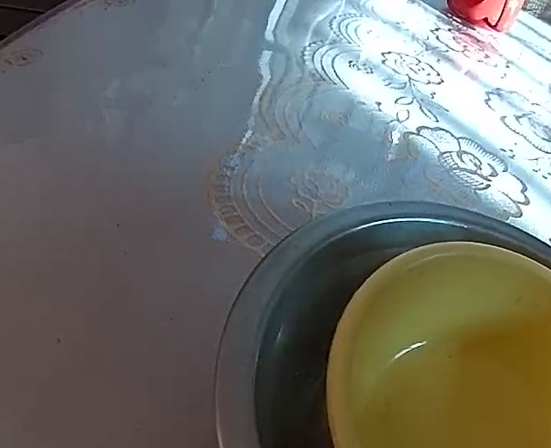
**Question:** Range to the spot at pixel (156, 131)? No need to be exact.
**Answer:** 0.29 m

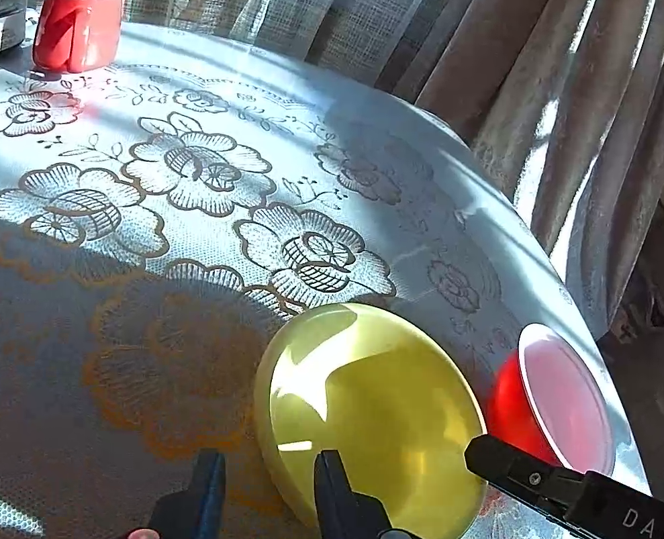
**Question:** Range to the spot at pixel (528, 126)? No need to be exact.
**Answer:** 0.77 m

